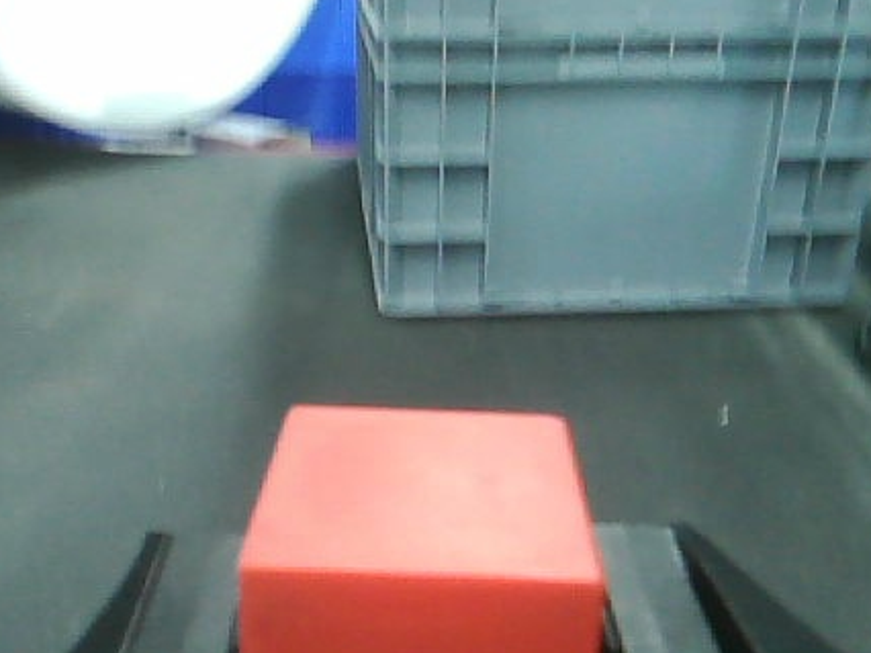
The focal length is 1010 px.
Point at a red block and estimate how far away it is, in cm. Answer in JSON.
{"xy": [422, 570], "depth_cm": 9.0}
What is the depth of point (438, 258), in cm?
81.3
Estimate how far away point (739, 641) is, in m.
0.09
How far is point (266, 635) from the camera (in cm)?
9.2
